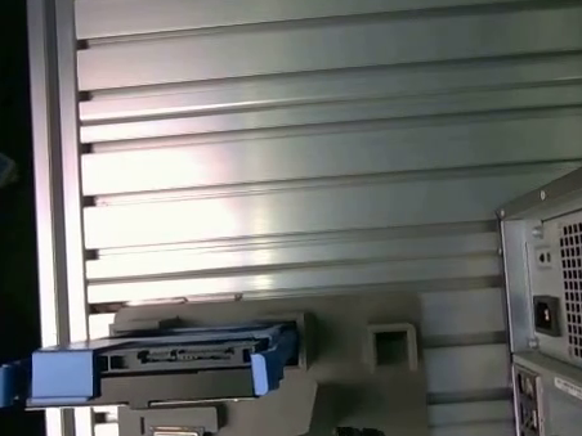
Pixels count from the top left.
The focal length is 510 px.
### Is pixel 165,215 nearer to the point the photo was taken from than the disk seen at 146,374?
no

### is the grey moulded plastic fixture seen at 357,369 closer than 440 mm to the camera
yes

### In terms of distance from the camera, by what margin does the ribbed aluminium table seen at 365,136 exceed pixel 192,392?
The depth gap between pixel 192,392 and the farther ribbed aluminium table seen at 365,136 is 164 mm.

